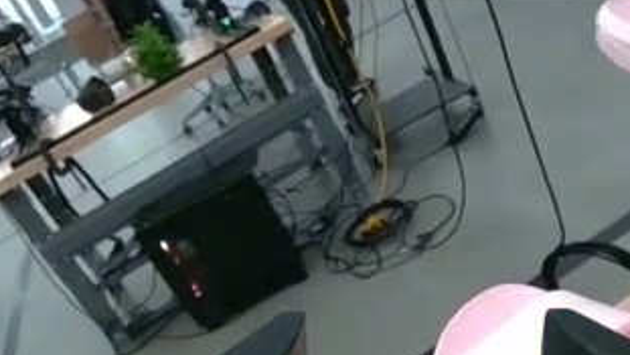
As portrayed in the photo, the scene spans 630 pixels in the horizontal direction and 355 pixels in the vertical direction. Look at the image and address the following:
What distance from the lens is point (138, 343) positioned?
2.64 meters

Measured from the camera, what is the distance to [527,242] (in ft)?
6.80

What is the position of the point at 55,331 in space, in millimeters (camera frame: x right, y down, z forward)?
(-1202, 720, 3090)

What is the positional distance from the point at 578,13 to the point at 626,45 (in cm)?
352.8

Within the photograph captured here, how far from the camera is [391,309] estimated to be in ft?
6.92

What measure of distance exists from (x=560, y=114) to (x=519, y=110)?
9.70 inches

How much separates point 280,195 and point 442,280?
3.239 ft

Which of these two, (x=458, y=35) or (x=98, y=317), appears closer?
(x=98, y=317)

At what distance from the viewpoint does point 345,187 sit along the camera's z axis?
2837 millimetres

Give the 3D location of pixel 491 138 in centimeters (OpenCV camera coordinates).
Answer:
(75.6, -16.3, 277.3)

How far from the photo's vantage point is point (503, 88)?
10.339ft

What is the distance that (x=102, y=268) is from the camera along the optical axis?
2804mm

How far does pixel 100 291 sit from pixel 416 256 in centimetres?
128.4

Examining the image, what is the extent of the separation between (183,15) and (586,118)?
6.231 ft

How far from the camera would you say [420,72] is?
3363 millimetres

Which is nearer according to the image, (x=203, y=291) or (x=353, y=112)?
(x=203, y=291)

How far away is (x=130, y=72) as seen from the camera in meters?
2.59

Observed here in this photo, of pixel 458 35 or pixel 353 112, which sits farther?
pixel 458 35

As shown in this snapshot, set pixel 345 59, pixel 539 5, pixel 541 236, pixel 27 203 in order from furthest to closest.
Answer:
pixel 539 5 → pixel 345 59 → pixel 27 203 → pixel 541 236

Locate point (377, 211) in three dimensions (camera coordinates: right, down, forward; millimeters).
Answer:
(252, 139, 2591)

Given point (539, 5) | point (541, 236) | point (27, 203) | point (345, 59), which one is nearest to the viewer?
point (541, 236)

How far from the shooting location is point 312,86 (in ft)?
8.89

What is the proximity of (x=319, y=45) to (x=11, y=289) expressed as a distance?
230.4 centimetres
